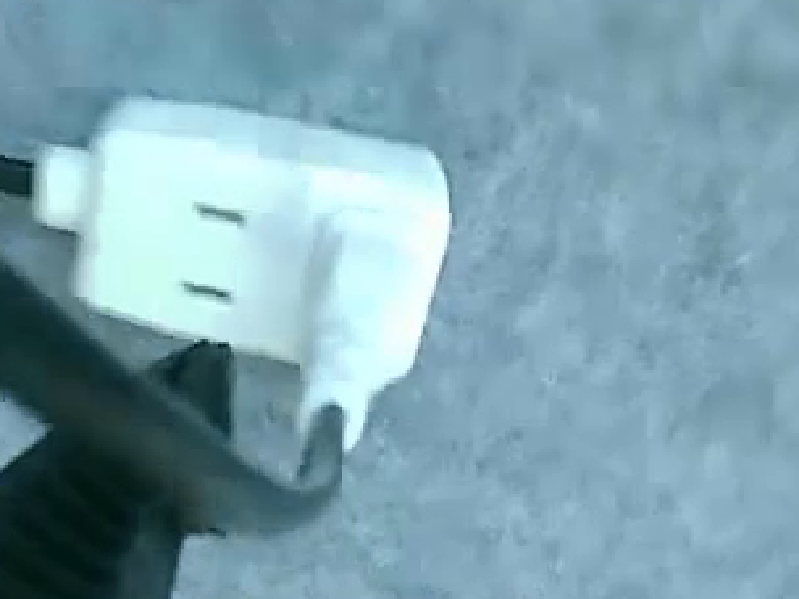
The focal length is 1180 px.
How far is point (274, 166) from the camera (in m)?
0.157
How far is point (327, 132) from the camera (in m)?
0.165
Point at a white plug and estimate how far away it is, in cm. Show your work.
Pixel: (274, 237)
Opposite edges: (34, 198), (426, 308)
Apparent size = sqrt((426 - 34)^2 + (308 - 198)^2) = 407 px
Real size ≈ 5.8 cm
Depth = focal length * real size / apparent size = 1180 * 5.8 / 407 = 16.8 cm
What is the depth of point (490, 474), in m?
0.195
